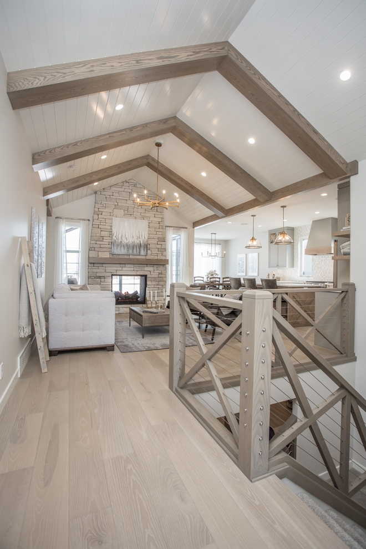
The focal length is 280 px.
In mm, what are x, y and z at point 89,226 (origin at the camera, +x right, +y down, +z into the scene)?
(-2602, -1328, 7805)

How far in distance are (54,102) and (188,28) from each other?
155cm

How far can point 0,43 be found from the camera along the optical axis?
2.02 m

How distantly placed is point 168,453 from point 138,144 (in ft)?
18.1

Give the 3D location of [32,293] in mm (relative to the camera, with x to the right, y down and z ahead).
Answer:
(-1632, 201, 3057)

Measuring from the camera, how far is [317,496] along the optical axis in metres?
1.70

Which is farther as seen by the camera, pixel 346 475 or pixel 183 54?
pixel 183 54

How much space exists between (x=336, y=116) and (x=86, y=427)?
13.8 feet

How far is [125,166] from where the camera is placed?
6.55 m

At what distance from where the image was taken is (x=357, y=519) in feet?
6.72

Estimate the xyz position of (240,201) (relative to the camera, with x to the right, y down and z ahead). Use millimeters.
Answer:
(1346, -1724, 6613)

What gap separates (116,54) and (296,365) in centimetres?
392

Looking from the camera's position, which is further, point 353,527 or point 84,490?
point 353,527

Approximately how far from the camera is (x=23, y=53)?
2.20 metres

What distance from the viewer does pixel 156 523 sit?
1.23m

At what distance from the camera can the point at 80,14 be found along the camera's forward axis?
214 centimetres

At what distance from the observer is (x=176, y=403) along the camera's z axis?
2.37 m

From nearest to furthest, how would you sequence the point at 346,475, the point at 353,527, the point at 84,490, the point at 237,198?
the point at 84,490
the point at 353,527
the point at 346,475
the point at 237,198

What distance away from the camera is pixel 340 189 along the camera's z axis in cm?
431

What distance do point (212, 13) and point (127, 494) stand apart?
3.93 meters

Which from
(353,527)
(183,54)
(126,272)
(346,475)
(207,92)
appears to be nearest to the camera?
(353,527)

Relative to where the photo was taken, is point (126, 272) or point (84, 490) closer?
point (84, 490)

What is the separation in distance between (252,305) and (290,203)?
527 cm
